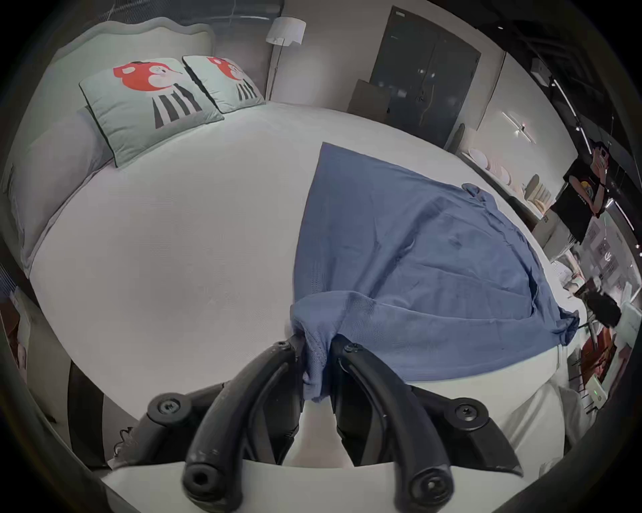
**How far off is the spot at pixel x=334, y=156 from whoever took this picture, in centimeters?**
35.0cm

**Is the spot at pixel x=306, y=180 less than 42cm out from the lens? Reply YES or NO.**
YES

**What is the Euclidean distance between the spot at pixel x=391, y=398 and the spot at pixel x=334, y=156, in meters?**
0.391m

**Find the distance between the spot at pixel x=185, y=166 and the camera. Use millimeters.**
251mm

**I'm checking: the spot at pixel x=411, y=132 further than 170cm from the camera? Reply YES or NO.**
YES

